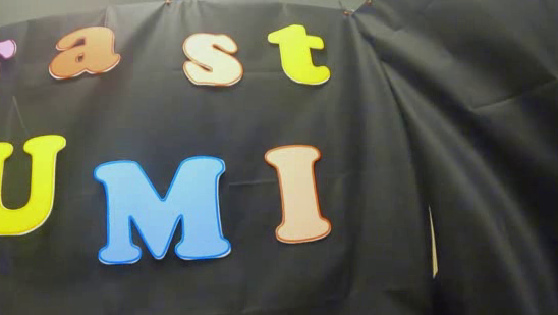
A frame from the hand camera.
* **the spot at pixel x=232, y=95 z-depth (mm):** 955
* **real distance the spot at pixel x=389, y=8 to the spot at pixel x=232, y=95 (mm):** 767
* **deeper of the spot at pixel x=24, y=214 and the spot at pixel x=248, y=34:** spot at pixel x=248, y=34
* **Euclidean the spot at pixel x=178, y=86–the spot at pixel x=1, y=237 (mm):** 715
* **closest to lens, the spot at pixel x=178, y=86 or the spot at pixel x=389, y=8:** spot at pixel x=178, y=86
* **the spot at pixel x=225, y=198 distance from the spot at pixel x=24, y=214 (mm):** 551
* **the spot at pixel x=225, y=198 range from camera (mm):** 841
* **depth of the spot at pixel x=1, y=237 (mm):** 608
